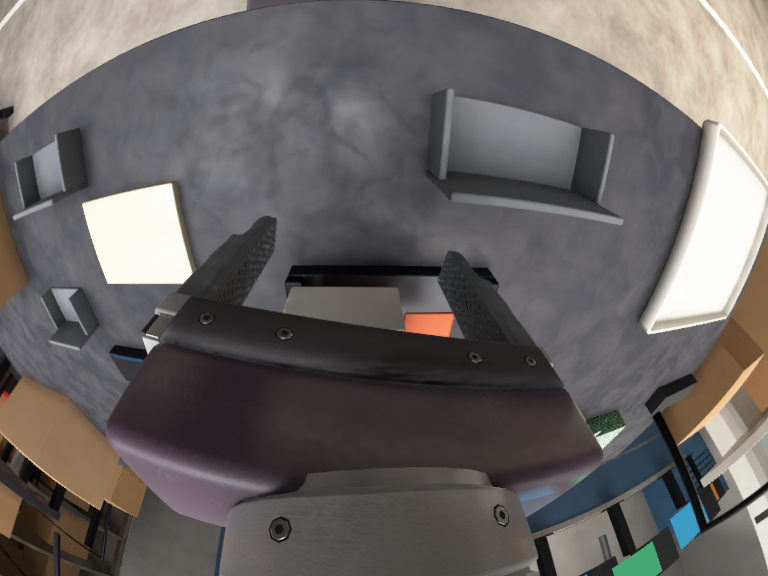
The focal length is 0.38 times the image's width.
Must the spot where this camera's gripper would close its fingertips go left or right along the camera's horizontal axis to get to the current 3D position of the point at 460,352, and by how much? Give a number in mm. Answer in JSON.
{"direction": "right", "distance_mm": 36}

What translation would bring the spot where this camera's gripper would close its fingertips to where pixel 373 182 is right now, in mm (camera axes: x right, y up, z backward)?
(6, 57, -31)

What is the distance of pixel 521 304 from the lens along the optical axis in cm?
28.9

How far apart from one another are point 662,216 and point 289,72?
422 millimetres

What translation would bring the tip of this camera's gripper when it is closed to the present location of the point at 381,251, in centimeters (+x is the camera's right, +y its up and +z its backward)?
(1.2, 0.7, -6.3)

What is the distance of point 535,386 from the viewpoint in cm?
7.0

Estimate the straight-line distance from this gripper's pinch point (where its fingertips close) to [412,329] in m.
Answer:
0.07

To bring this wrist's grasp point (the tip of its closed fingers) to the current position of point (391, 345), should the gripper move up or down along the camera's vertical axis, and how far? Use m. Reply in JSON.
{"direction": "down", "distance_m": 0.039}

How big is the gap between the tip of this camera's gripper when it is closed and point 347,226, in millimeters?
58

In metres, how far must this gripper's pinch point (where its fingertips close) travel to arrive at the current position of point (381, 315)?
0.04

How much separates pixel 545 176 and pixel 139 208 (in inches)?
14.21

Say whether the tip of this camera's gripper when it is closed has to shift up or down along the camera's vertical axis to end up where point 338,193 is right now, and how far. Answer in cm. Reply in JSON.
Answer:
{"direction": "up", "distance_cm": 4.9}

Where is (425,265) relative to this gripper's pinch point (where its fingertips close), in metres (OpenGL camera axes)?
(0.051, -0.004, -0.073)

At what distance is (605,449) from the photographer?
0.66 m

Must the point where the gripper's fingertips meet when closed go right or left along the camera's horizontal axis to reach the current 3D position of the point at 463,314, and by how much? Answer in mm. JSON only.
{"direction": "right", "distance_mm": 57}

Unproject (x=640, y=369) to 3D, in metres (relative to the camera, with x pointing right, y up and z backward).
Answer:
(0.514, -0.163, -0.408)

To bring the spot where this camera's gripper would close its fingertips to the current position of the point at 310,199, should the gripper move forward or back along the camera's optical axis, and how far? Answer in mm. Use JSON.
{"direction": "forward", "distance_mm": 34}

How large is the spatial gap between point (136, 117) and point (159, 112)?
0.03 meters

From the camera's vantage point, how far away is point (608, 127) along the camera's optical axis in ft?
0.61

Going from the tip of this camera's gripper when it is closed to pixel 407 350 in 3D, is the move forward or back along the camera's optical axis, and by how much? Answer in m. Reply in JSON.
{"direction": "back", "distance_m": 0.111}
